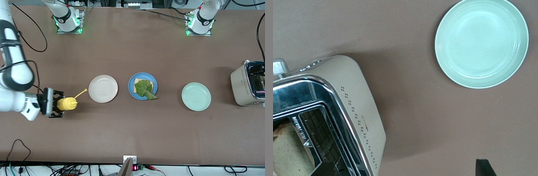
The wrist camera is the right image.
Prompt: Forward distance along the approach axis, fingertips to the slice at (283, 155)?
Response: 18.9 cm.

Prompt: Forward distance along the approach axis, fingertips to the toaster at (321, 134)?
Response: 23.2 cm.

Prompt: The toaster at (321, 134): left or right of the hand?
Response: Left.

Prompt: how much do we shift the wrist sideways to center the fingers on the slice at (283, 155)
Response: Left by 20.0 cm.

